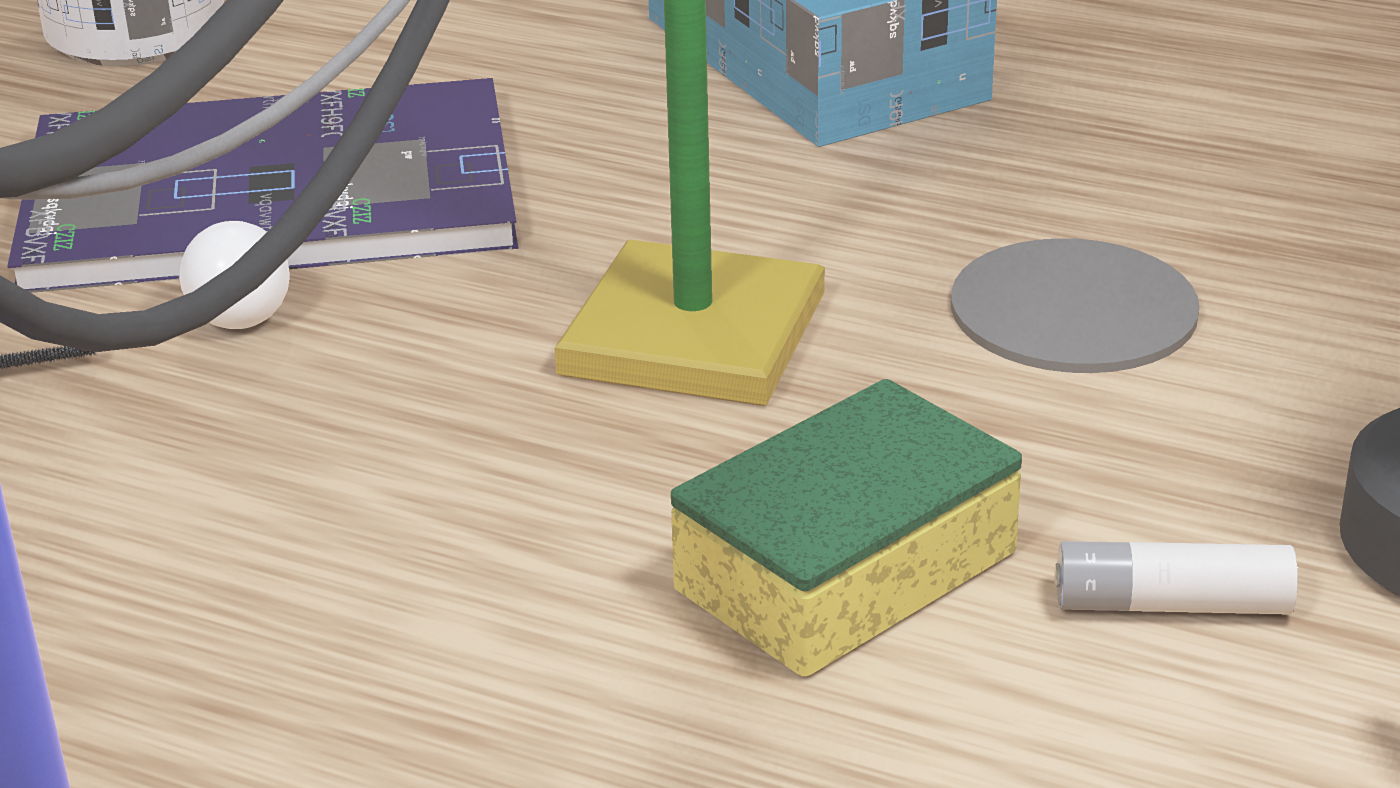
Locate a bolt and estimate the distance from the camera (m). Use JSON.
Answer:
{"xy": [41, 356], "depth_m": 0.830}

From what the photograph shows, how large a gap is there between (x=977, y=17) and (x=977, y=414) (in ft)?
0.809

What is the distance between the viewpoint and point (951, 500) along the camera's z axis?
694 millimetres

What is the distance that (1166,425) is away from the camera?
0.791 m

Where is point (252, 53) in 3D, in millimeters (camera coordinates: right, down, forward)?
(-207, -157, 1065)

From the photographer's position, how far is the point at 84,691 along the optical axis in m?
0.686

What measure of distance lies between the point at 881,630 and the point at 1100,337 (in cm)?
18.7

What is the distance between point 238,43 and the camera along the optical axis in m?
0.466

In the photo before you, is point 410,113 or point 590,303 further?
point 410,113

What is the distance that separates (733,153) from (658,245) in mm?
109

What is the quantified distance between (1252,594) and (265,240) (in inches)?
13.25

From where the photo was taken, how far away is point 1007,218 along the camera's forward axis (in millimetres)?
917

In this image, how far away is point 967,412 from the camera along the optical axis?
0.801 metres

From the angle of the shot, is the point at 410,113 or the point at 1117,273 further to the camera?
the point at 410,113

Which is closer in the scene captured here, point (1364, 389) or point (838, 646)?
point (838, 646)

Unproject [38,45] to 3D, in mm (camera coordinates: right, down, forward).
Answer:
(-309, -163, 1078)

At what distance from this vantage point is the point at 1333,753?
2.135 feet

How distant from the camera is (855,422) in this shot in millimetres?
727

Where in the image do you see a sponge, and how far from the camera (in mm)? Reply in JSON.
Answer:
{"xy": [844, 524], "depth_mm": 682}
